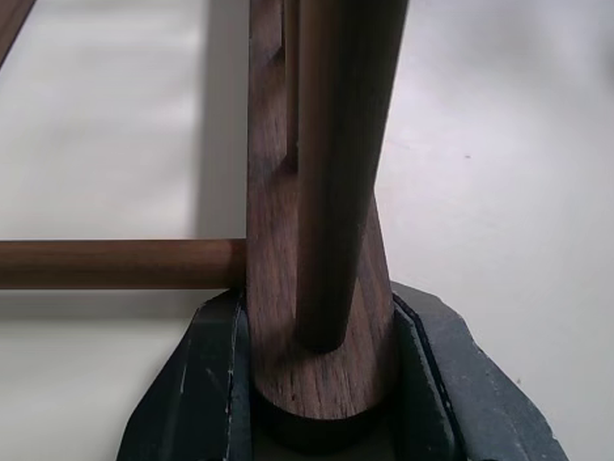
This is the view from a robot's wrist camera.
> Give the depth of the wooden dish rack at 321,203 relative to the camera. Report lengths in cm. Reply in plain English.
Along the camera's viewing axis, the wooden dish rack at 321,203 is 5.8 cm out.
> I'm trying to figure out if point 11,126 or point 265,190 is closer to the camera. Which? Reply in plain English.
Of point 265,190 and point 11,126, the one nearer the lens is point 265,190.
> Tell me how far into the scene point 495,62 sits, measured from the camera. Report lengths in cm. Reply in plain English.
The depth at point 495,62 is 16.4 cm.
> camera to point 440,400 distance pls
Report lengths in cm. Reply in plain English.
From where the picture was taken, point 440,400 is about 6.6 cm away.
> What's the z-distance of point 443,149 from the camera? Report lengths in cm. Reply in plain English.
Looking through the camera, point 443,149 is about 13.7 cm away.
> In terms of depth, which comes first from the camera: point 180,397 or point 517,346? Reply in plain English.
Comparing point 180,397 with point 517,346, the nearer to the camera is point 180,397.
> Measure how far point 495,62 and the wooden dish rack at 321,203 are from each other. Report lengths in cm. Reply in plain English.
The estimated distance from the wooden dish rack at 321,203 to point 495,62 is 12.9 cm.
